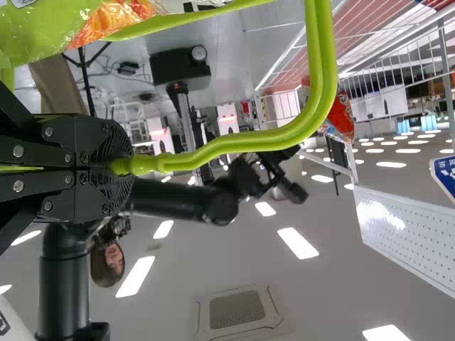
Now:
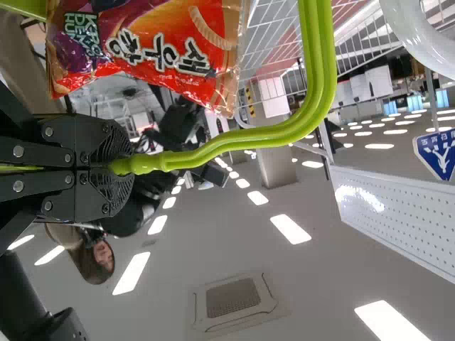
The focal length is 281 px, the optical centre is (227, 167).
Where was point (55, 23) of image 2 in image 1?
moved
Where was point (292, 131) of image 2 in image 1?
moved
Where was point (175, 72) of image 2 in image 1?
moved
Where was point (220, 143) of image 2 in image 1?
moved
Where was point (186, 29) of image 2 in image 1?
moved
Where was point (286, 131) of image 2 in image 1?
moved
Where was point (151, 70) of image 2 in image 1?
moved
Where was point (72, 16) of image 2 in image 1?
moved
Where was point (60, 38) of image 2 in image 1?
moved
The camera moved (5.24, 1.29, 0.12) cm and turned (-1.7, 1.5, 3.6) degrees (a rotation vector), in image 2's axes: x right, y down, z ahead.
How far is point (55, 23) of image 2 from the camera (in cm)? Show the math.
Match in image 1: it moved, so can't triangulate
Depth: about 23.8 cm
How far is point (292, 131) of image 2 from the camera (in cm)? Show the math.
Match in image 1: it moved, so can't triangulate
Depth: about 14.2 cm
